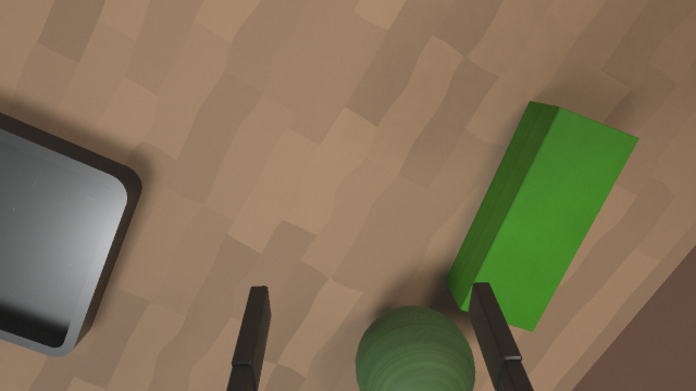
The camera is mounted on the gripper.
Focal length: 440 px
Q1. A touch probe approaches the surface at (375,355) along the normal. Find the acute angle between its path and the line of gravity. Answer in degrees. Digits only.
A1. 65

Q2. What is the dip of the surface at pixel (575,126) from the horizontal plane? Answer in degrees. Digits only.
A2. 0

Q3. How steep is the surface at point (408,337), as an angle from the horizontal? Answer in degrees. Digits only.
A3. 64

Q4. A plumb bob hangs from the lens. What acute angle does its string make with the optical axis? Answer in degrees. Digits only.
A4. 17

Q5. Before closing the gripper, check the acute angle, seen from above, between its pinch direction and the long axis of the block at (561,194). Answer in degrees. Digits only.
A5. 69

